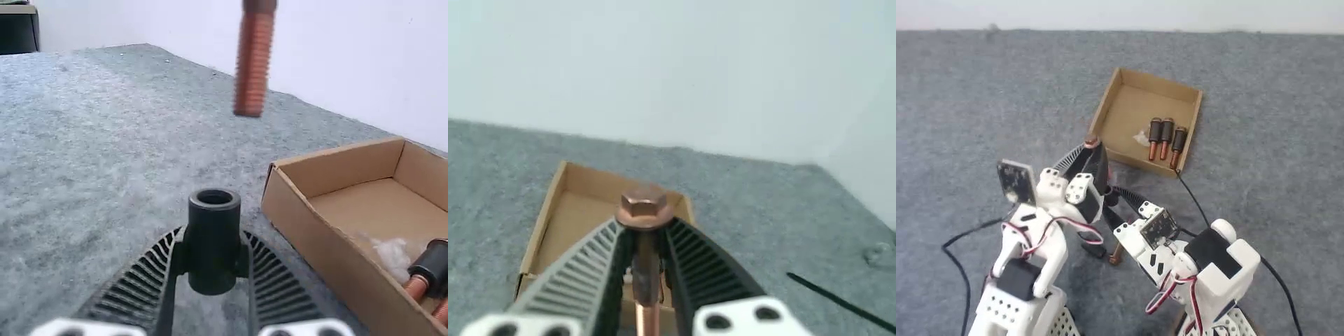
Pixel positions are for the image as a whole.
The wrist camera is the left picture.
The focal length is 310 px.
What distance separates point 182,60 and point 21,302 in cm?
57.0

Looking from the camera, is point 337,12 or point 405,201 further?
point 337,12

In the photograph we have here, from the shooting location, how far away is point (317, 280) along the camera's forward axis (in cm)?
19.5

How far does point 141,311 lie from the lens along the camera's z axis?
8.0 cm

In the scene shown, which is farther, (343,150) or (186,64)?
(186,64)

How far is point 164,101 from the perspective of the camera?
0.44 metres

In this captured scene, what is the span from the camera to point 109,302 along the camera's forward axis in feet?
0.27

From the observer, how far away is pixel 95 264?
0.588 ft

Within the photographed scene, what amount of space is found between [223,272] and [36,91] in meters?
0.41

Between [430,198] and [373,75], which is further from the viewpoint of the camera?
[373,75]

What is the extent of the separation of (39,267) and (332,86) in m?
0.45

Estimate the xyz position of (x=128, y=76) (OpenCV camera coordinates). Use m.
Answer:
(-0.165, -0.150, 0.516)

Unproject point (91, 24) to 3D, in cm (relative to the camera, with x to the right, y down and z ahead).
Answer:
(-38.0, -39.6, 86.7)

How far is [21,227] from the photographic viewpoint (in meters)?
0.20

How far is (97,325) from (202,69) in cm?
58.7

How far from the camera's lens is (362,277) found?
6.59 inches

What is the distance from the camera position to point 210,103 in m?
0.46
